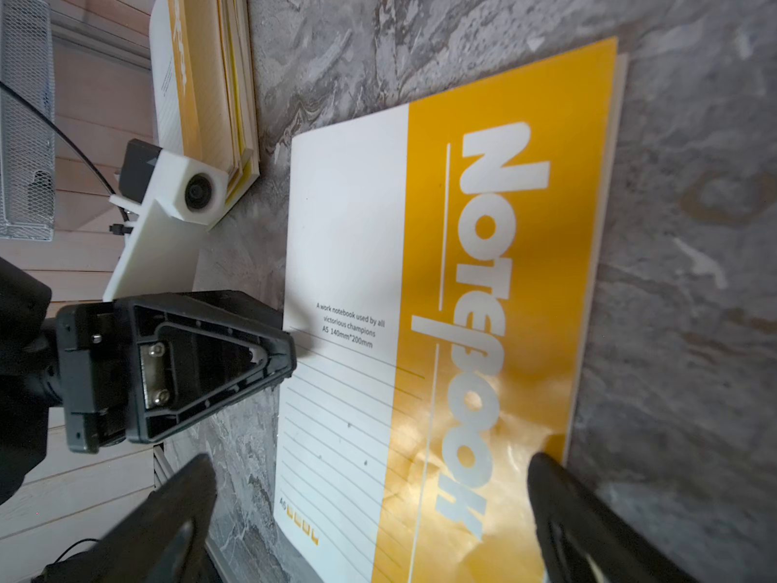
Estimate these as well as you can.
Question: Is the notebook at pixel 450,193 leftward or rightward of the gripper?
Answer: right

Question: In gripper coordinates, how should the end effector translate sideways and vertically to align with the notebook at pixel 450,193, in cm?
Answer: right: 2.6 centimetres, then up: 6.3 centimetres

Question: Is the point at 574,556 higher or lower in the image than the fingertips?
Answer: lower

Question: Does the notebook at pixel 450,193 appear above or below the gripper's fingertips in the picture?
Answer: above

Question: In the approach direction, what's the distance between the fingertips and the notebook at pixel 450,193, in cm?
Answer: approx. 6.0 centimetres

